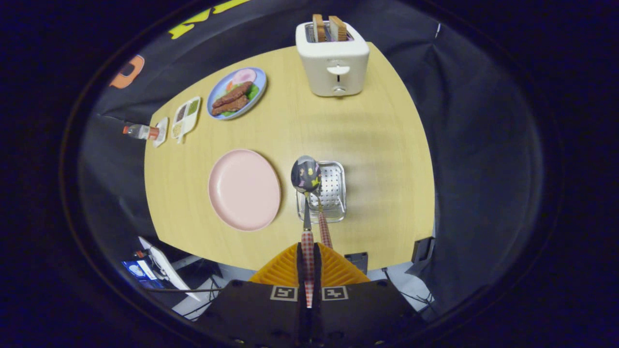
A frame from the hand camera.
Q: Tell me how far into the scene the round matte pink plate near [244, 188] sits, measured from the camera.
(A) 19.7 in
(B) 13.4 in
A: (B)
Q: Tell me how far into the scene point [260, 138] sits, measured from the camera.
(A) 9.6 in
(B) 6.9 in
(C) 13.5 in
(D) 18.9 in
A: (C)
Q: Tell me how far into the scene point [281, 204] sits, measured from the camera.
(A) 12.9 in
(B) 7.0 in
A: (A)
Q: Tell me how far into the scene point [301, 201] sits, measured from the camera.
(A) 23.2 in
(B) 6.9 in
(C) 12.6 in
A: (C)
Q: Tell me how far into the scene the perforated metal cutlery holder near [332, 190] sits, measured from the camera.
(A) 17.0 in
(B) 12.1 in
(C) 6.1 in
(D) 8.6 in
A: (B)
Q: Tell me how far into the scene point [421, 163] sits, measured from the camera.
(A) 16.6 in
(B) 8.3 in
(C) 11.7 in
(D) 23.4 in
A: (C)
